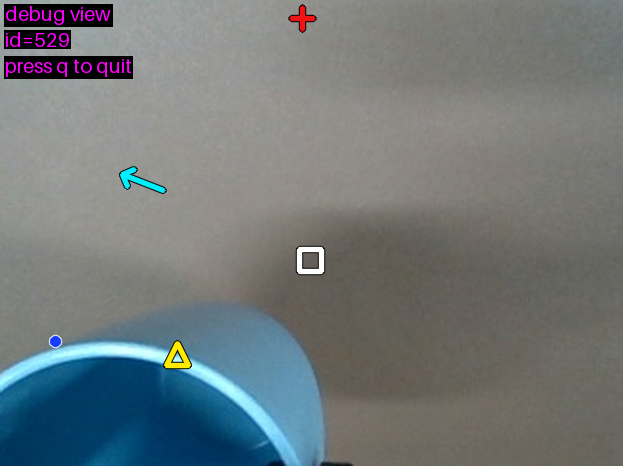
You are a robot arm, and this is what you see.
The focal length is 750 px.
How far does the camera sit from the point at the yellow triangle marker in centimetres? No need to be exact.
15 cm, roughly.
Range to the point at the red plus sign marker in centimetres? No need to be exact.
Its depth is about 26 cm.
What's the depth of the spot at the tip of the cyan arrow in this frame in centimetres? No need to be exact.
Its depth is about 28 cm.
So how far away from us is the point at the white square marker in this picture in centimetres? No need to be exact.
I'd estimate 29 cm.
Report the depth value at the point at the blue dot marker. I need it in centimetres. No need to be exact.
Roughly 30 cm from the viewpoint.
